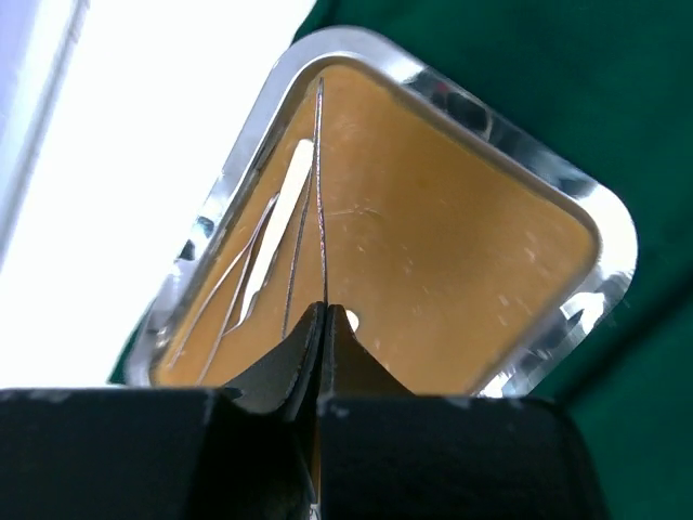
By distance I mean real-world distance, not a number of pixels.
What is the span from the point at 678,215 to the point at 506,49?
10.6 centimetres

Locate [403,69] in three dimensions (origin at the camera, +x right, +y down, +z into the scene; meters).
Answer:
(0.026, -0.086, 0.187)

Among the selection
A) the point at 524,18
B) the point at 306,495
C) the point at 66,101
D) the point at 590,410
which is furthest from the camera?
the point at 66,101

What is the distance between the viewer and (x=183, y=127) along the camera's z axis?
226 millimetres

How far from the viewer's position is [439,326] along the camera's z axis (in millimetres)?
225

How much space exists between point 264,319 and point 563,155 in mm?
174

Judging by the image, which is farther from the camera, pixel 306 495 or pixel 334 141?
pixel 334 141

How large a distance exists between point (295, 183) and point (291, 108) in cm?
3.6

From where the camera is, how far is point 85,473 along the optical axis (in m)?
0.029

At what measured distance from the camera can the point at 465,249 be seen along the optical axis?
0.211 metres

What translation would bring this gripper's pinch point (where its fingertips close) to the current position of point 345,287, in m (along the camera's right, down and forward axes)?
(0.006, -0.005, 0.080)

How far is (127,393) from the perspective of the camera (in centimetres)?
3.3

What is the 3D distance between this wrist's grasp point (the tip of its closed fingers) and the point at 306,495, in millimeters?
83

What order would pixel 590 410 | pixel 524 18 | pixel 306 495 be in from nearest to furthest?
1. pixel 306 495
2. pixel 524 18
3. pixel 590 410

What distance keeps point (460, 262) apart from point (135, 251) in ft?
0.618

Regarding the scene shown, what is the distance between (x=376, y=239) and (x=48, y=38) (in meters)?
0.210

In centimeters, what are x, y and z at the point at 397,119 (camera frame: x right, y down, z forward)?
(2.5, -6.8, 19.9)

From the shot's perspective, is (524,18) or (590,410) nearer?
(524,18)

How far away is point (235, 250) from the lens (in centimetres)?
23.5

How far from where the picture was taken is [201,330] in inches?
10.06

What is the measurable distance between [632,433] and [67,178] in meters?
0.344

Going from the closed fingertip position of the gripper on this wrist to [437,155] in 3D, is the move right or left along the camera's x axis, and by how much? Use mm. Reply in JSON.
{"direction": "right", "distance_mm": 49}

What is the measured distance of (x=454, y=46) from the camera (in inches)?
7.33

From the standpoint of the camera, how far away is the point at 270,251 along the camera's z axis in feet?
0.753

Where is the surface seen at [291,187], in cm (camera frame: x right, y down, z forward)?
(-2.7, -3.9, 21.8)

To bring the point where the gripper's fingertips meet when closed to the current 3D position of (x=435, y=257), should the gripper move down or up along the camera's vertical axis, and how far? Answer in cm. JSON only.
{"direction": "up", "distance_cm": 2.1}
